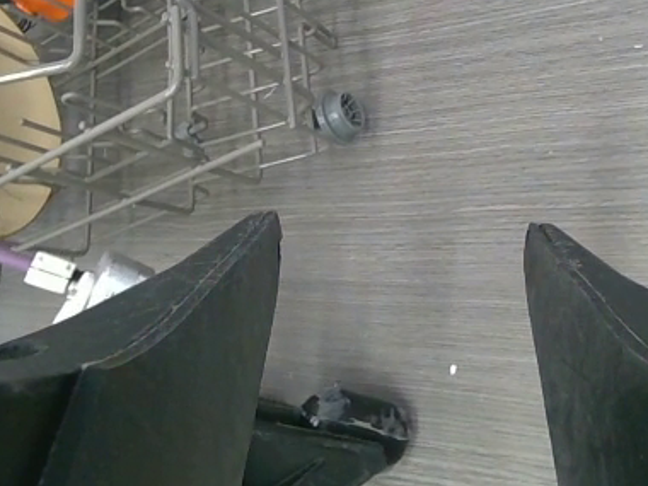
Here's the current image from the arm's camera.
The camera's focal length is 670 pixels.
1. Could you estimate how far the rack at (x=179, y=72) is from the fingertips of the gripper? Give it in inches. Format: JSON
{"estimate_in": 7.2}
